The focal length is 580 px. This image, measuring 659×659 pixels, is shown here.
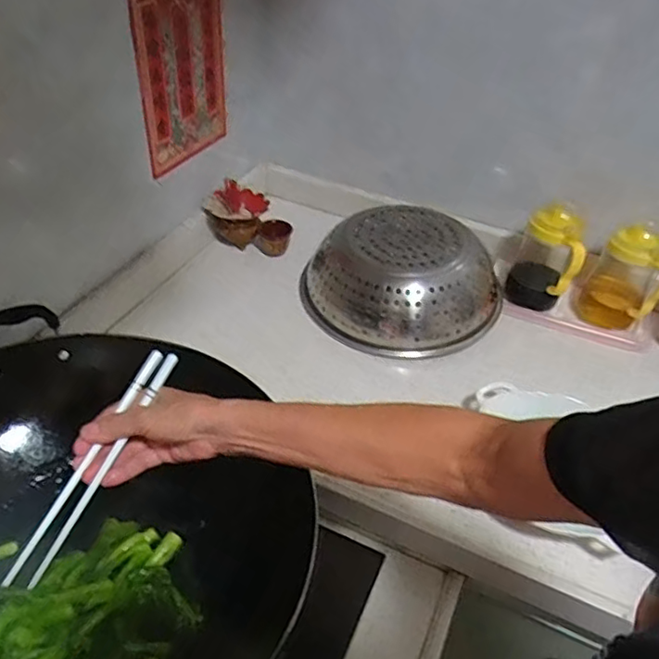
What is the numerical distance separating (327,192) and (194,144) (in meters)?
0.287

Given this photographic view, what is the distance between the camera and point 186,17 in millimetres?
796

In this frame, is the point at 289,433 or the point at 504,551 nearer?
the point at 289,433

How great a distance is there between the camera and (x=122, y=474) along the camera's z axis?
0.498 meters

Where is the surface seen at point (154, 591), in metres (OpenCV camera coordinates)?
(-0.156, 0.234, 0.515)

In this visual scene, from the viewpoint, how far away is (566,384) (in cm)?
84.3

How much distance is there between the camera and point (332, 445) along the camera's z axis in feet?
1.475

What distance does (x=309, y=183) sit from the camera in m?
1.106

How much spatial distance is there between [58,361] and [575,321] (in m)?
0.730

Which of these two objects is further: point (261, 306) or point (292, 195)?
point (292, 195)

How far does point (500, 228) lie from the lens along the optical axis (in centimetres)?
100.1

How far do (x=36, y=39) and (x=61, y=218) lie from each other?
0.660 ft

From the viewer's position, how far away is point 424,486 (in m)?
0.431

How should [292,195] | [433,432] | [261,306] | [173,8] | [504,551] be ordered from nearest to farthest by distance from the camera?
1. [433,432]
2. [504,551]
3. [173,8]
4. [261,306]
5. [292,195]

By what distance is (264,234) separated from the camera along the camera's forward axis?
0.984m

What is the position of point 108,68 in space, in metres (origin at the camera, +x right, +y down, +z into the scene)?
(-0.261, -0.309, 0.693)

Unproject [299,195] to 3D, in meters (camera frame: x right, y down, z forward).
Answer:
(-0.057, -0.257, 1.123)

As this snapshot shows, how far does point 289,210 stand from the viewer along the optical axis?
114.3 cm

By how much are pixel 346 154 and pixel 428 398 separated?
20.20 inches

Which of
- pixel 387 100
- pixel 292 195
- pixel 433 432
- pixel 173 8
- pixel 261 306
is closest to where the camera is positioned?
pixel 433 432

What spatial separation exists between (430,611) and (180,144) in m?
0.711

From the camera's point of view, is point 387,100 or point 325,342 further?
point 387,100

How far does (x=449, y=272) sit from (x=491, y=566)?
15.53 inches
